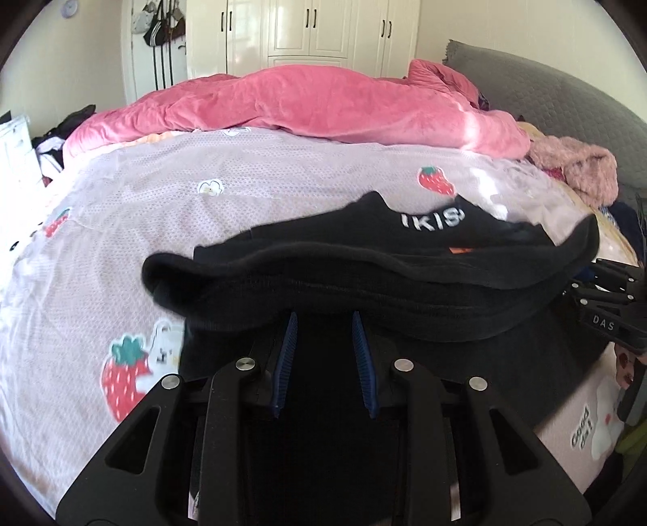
At what distance from the camera does point x=229, y=64 appear?
Looking through the camera, point x=229, y=64 is about 170.8 cm away.
Depth check: which is nearer the camera, point x=332, y=265 or point x=338, y=72?
Of point x=332, y=265 and point x=338, y=72, the shallower in depth is point x=332, y=265.
Which one is less deep in the scene, point x=426, y=162 or point x=471, y=232?
Of point x=426, y=162 and point x=471, y=232, nearest the camera position is point x=471, y=232.
In this picture, how far from the camera is point x=136, y=395?
Looking through the camera, point x=136, y=395 is about 10.9 cm away.
